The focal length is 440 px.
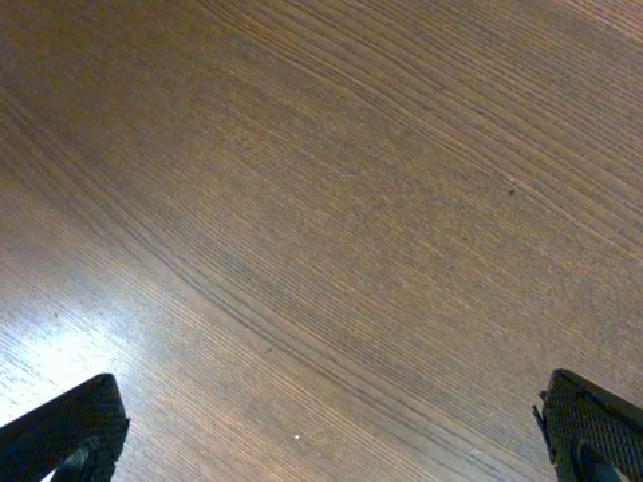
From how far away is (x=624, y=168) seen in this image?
9.61 inches

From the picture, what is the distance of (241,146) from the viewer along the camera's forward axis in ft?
0.95

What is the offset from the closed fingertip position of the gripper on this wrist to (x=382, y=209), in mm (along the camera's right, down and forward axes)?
(36, -54, 178)

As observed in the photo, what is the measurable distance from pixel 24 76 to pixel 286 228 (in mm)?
226

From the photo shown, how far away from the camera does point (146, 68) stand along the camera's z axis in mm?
304

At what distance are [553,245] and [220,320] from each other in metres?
0.22

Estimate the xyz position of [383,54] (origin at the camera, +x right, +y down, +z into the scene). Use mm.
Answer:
(39, -117, 271)

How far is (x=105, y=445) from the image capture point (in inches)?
3.52

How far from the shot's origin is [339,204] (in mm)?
278

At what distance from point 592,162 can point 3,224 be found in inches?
15.94

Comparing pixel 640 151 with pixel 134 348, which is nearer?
pixel 640 151

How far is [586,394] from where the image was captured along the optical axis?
0.08 meters

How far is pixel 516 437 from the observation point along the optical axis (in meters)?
0.26

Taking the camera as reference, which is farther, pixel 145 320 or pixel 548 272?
pixel 145 320

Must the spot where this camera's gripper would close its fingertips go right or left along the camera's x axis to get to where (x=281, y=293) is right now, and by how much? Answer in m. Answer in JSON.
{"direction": "left", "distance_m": 0.028}

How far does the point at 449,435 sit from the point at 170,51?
31.2 centimetres

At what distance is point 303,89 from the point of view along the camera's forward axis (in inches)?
11.09

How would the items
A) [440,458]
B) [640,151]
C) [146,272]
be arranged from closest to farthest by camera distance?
[640,151]
[440,458]
[146,272]

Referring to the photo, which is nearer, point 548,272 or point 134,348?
point 548,272

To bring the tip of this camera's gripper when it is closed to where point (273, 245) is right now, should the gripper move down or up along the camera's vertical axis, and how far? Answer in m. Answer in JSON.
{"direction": "up", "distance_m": 0.031}

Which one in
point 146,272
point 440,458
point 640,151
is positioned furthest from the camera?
point 146,272

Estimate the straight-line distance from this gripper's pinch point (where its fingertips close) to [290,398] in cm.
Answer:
20.6

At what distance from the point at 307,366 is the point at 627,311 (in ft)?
0.64

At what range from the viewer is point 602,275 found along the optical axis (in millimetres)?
248

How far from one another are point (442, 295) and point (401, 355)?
0.152 feet

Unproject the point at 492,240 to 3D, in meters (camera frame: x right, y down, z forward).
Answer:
(0.104, 0.000, 0.260)

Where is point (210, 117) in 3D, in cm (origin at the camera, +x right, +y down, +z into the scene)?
(-7.4, -8.3, 29.5)
